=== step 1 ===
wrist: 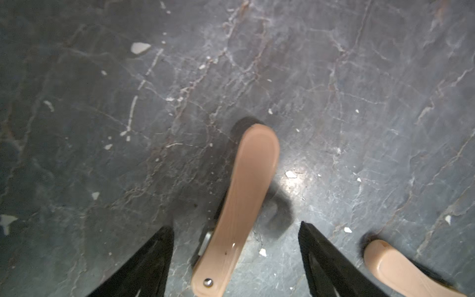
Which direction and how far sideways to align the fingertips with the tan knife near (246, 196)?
0.005 m to the right
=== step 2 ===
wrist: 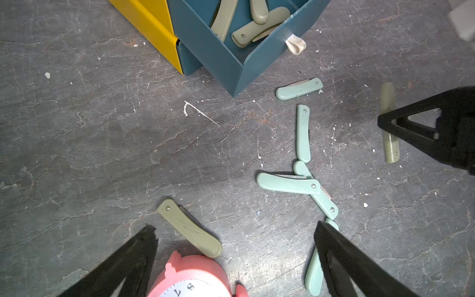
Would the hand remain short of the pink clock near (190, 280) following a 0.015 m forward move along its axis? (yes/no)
yes
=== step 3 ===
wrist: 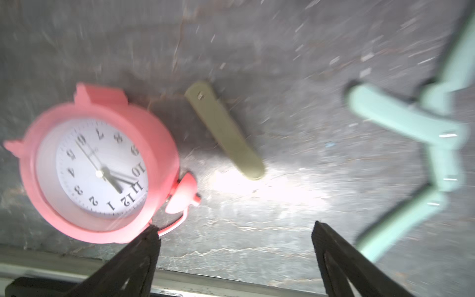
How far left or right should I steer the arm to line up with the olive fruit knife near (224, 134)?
0.011 m to the left
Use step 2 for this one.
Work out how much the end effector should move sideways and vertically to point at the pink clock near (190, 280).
0.051 m to the left, then 0.120 m down
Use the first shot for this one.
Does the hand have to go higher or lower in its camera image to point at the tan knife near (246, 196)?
up
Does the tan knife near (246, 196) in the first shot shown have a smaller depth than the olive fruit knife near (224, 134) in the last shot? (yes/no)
yes
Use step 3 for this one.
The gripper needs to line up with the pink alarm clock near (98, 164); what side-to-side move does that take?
0.115 m to the left
